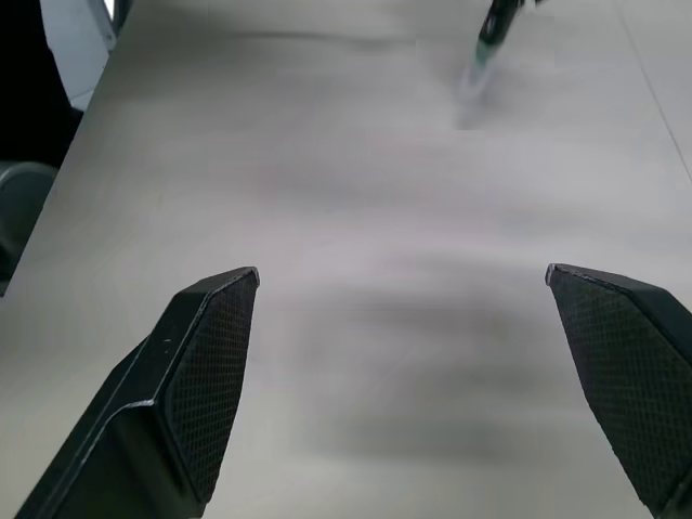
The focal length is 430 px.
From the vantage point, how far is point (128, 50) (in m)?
0.290

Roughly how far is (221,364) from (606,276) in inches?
3.02

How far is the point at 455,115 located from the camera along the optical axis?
0.283 m

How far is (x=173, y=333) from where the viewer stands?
66 mm

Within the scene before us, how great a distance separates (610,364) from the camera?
0.079m

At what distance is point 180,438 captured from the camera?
61 mm

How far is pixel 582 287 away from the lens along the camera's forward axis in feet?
0.291

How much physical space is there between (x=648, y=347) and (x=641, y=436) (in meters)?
0.015

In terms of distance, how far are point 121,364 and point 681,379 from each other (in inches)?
3.24

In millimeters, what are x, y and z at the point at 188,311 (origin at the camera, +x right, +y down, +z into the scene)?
(-26, 9, 71)

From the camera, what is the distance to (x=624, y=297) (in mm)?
75

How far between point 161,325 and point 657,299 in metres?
0.083

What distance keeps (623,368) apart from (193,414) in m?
0.073

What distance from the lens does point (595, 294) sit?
8.4cm

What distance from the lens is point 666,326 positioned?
6.7cm

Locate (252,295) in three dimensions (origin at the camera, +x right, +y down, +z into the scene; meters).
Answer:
(-0.022, 0.008, 0.099)

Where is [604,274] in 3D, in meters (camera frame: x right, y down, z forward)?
(0.053, 0.003, 0.088)

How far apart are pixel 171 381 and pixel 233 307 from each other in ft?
0.086
